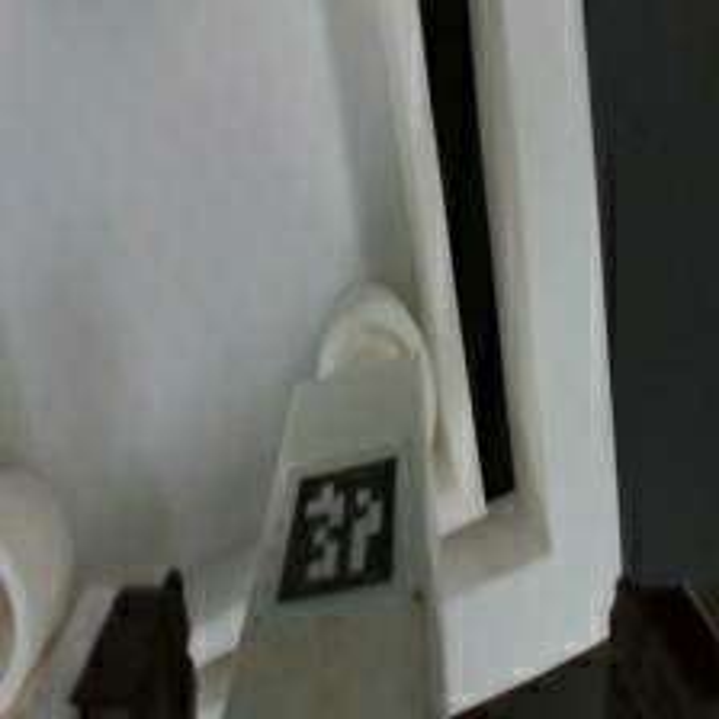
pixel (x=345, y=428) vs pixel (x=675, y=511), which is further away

Pixel (x=675, y=511)

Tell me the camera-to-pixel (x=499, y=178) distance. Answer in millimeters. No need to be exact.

149 millimetres

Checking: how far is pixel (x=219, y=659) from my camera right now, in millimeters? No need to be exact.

147 millimetres

